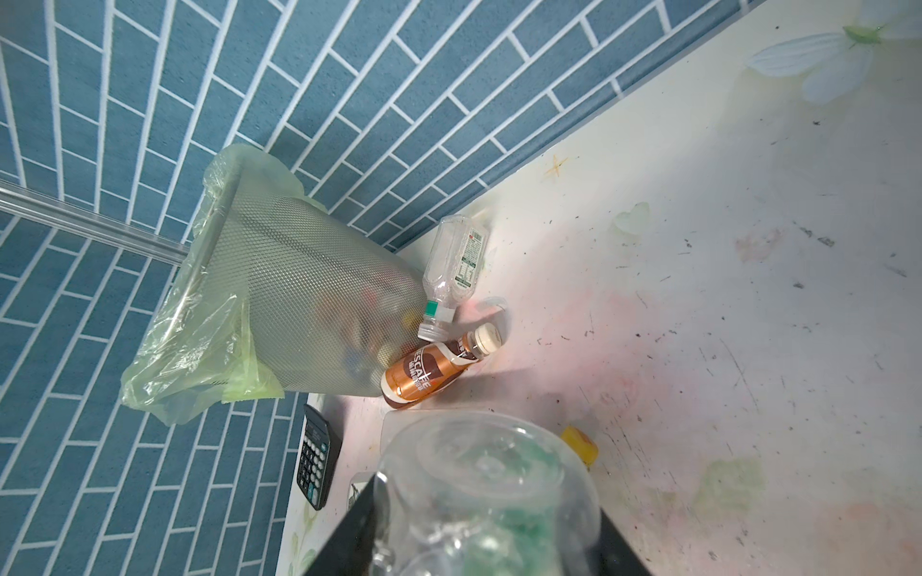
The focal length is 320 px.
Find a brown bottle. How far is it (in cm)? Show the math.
Location: (433, 365)
Edge pixels: (383, 393), (497, 332)
Apparent span = √((497 - 383)² + (393 - 332)²) = 129 px
Physical span ≈ 16.6 cm
Distance from the camera = focal length × physical span / apparent span = 320 × 16.6 / 129 = 41.2 cm
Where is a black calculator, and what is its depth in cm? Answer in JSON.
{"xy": [321, 445], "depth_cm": 56.9}
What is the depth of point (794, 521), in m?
0.197
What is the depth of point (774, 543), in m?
0.200
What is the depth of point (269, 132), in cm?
44.9
